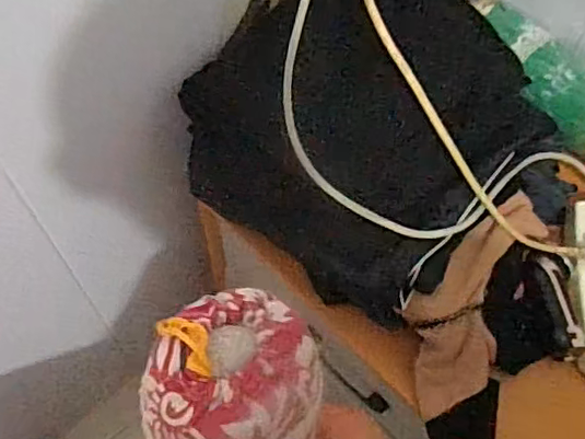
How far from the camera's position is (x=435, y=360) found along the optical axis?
602 millimetres

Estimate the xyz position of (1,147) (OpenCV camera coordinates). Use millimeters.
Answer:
(-251, -62, 538)

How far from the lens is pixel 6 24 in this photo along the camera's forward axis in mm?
475

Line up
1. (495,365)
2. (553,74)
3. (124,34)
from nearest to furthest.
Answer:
(124,34) < (495,365) < (553,74)

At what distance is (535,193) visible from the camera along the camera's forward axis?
696mm

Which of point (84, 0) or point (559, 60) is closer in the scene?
point (84, 0)

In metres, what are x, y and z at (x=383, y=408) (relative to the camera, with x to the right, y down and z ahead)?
(0.102, 0.215, 0.719)

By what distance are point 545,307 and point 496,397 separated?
0.10 meters

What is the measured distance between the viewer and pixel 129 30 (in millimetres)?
565

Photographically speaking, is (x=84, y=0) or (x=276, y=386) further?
(x=84, y=0)

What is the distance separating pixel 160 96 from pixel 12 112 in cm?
15.1

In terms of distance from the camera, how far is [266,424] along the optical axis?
0.26 m

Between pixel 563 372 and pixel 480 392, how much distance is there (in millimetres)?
95

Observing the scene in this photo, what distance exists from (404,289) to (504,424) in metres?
0.17

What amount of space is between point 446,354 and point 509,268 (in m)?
0.13

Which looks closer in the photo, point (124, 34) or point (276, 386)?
point (276, 386)

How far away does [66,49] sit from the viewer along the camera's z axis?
0.54 metres

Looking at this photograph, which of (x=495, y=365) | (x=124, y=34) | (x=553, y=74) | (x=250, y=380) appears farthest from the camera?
(x=553, y=74)

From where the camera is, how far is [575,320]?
2.053 ft

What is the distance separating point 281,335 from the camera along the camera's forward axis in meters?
0.27

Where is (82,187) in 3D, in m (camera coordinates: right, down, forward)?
(-0.225, -0.034, 0.670)

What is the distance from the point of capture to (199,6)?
1.917ft

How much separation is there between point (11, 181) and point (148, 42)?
0.587 feet
